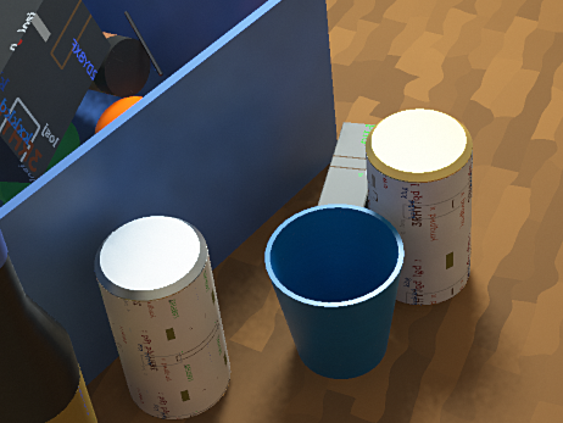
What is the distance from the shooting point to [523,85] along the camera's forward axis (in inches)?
38.31

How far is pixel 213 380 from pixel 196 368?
2.4 cm

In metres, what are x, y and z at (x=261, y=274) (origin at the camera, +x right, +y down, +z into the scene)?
(-0.014, 0.044, 0.858)

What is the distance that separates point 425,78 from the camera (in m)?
0.990

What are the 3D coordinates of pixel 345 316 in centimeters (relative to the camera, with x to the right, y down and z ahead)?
(3.8, 6.1, 72.8)

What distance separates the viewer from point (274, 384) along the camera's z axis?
0.791 metres

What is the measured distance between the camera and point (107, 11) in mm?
1017

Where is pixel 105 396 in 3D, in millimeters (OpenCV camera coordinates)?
(-113, 119, 796)

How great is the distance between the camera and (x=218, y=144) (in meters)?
0.806

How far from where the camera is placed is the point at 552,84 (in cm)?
97.1

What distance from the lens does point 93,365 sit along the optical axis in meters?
0.799

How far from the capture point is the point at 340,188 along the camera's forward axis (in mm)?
805

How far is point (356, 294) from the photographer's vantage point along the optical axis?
32.08 inches
